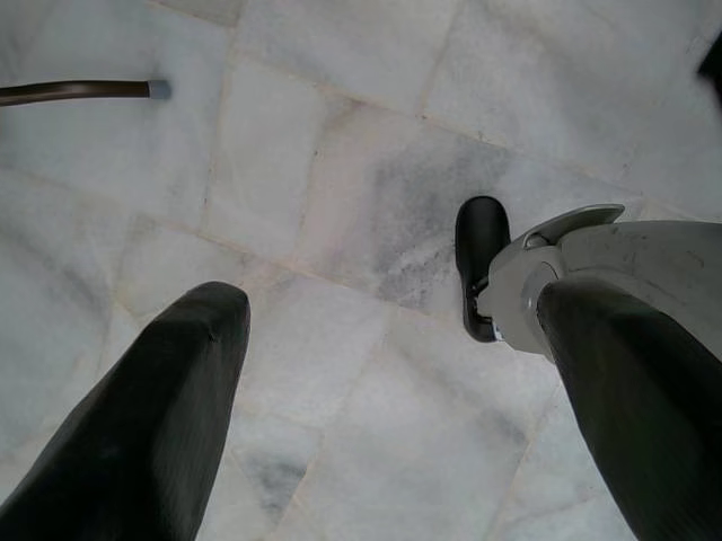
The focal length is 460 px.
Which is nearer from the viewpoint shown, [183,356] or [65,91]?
[183,356]

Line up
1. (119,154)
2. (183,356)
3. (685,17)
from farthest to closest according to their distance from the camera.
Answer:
(119,154)
(685,17)
(183,356)

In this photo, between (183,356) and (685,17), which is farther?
(685,17)

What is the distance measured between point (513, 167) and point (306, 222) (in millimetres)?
287

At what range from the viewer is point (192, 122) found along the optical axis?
63.2cm

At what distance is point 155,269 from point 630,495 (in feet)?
2.294

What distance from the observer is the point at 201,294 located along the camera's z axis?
0.293 feet

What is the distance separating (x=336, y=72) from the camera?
602mm

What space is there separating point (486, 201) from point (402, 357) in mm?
246

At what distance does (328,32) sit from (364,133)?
13.9 centimetres

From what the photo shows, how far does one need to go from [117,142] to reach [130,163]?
34 mm

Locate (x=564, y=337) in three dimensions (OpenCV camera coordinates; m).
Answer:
(0.040, 0.014, 0.092)

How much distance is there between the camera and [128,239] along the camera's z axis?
671 millimetres

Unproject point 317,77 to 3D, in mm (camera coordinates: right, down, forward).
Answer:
(-64, -258, 606)

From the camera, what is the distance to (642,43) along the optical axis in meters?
0.560

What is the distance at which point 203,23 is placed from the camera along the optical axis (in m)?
0.610

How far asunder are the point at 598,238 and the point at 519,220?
14.66 inches

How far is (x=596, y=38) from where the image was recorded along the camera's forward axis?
1.852 ft

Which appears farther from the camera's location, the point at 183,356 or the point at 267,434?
the point at 267,434

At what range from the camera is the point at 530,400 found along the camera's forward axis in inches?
25.09

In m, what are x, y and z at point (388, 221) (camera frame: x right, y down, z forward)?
(0.031, -0.067, 0.625)

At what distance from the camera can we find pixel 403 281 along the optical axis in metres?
0.634

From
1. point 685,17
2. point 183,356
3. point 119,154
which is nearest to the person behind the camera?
point 183,356
